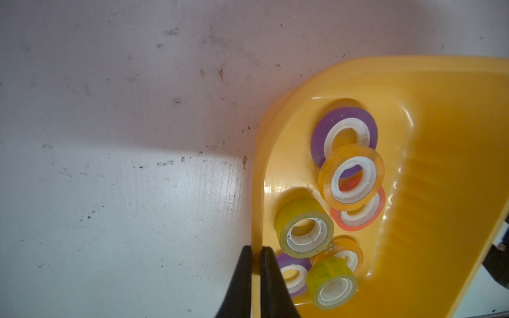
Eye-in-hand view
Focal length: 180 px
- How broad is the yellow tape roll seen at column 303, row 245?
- Something like 48 millimeters.
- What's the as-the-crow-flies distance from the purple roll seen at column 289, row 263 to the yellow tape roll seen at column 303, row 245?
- My estimate is 27 millimeters.
